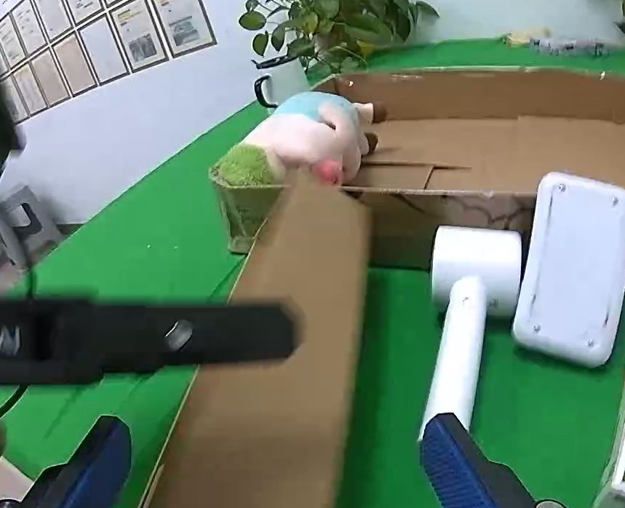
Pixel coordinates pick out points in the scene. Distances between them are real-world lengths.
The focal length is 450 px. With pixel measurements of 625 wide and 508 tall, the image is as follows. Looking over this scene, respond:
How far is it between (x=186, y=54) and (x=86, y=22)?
644 mm

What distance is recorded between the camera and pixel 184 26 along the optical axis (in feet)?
5.335

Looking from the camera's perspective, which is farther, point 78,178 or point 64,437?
point 78,178

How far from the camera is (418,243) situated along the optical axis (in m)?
0.368

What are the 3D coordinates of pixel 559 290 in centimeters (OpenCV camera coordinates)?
(17.2, 2.1, 27.5)

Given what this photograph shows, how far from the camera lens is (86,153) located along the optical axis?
237.4 centimetres

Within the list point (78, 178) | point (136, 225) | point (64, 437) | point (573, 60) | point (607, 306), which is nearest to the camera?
point (607, 306)

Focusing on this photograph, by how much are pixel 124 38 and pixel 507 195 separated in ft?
6.576

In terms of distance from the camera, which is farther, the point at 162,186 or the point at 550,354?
the point at 162,186

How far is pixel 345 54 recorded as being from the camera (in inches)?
44.99

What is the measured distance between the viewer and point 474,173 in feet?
1.592

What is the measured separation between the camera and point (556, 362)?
264 millimetres

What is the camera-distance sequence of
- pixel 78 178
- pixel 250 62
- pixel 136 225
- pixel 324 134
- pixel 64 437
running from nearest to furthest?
pixel 64 437 < pixel 324 134 < pixel 136 225 < pixel 250 62 < pixel 78 178

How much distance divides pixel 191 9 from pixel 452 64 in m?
1.129

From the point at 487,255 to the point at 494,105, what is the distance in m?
0.401

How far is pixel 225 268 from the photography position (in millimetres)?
452

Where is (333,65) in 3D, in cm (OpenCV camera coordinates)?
(6.5, -51.4, 114.4)

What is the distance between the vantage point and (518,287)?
0.964 ft

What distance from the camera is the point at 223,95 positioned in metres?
1.767

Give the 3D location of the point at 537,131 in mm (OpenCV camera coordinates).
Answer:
(308, -172, 541)

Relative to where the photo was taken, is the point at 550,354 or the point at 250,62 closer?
the point at 550,354

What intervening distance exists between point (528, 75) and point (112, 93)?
202.9 cm

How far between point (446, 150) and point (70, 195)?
2812 mm
